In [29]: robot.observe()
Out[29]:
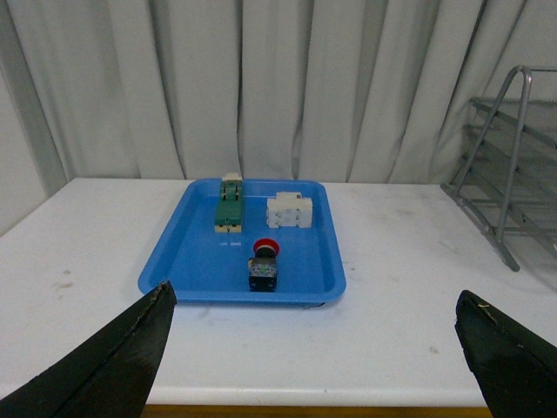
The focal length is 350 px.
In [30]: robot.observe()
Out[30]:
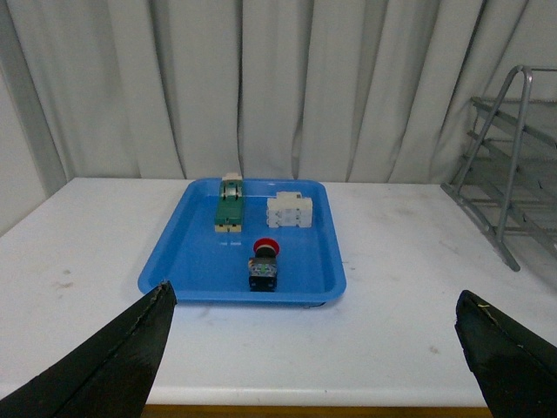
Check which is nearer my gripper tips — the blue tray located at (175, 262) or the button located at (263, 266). The button.
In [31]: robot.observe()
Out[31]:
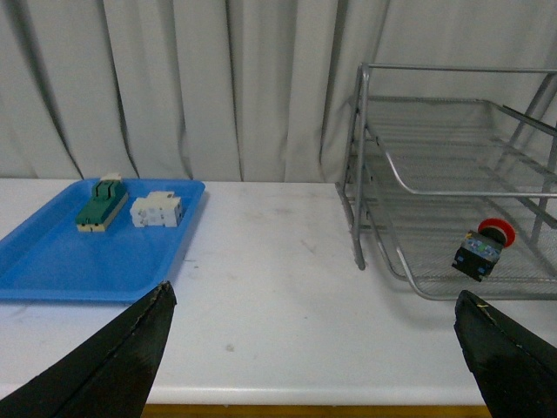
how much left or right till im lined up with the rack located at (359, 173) 11.2 cm right.
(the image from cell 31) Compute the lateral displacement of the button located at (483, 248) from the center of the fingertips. 20.6 cm right.
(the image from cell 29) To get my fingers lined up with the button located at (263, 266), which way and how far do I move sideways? 2.8 cm left.
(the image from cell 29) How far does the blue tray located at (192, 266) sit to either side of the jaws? 13.3 cm left.
